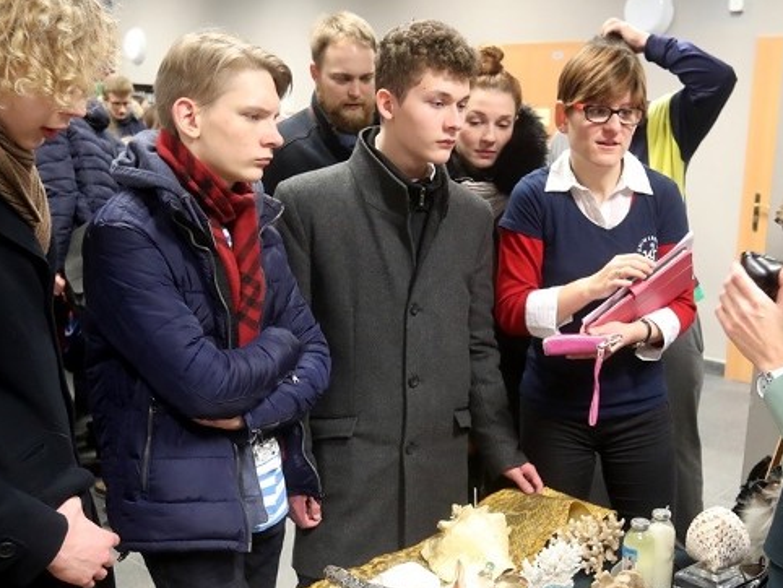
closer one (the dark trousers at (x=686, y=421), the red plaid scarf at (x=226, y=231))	red plaid scarf
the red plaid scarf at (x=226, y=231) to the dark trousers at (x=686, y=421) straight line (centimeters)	166.4
